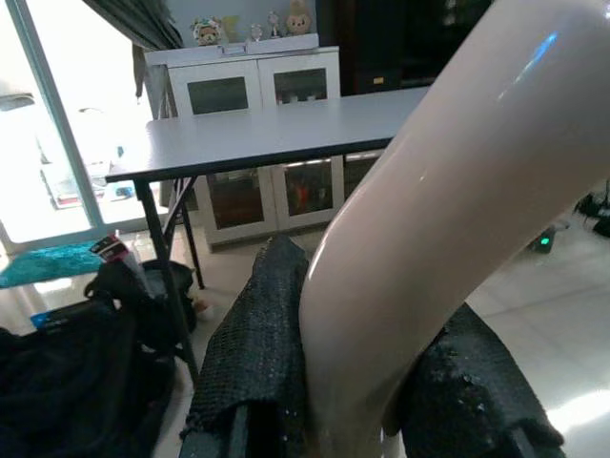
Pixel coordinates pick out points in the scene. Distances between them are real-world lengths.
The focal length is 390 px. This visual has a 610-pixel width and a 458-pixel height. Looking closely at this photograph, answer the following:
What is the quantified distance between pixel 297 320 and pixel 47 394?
977mm

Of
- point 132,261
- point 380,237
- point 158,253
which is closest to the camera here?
point 380,237

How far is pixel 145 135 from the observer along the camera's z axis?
108.3 cm

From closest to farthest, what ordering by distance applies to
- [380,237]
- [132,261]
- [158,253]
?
[380,237]
[158,253]
[132,261]

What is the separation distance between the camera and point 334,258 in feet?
0.201

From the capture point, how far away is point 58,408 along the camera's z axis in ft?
2.639

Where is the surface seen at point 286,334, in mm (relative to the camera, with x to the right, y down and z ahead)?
(-3, 17, 61)

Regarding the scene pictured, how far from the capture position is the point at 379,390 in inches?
2.45

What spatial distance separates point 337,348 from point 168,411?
113.3cm

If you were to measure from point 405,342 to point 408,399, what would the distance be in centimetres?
1.0

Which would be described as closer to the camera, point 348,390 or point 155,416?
point 348,390

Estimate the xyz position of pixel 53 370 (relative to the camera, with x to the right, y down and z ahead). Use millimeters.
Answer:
(-564, 326, 869)

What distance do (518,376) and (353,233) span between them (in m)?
0.032

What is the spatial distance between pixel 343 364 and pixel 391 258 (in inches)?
0.74

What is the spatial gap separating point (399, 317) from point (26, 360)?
3.549 feet

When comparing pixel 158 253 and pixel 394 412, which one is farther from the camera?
pixel 158 253

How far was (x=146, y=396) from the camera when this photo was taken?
0.954 m

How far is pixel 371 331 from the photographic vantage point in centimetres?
5.8

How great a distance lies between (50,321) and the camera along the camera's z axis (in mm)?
1044

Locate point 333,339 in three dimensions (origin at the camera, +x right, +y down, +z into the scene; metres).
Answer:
(0.004, 0.018, 0.060)

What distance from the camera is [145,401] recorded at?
0.946m

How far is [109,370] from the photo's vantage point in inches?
35.54

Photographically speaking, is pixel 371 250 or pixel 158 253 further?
pixel 158 253
